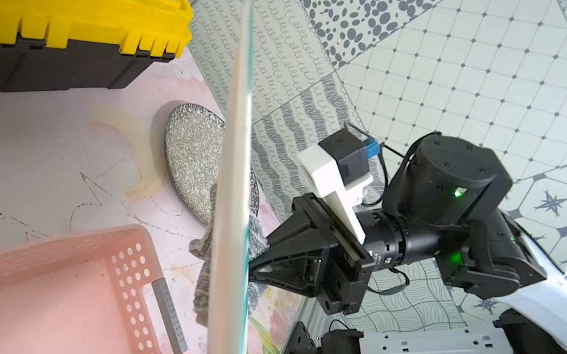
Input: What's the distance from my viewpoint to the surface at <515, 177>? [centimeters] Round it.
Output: 73 centimeters.
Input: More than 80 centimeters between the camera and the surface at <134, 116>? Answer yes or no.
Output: No.
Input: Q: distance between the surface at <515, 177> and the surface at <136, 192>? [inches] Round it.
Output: 28 inches.
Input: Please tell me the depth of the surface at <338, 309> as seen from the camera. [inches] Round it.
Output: 13 inches.
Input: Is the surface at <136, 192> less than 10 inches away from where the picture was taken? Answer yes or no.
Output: No.
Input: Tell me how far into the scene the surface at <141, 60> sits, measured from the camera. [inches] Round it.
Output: 18 inches.
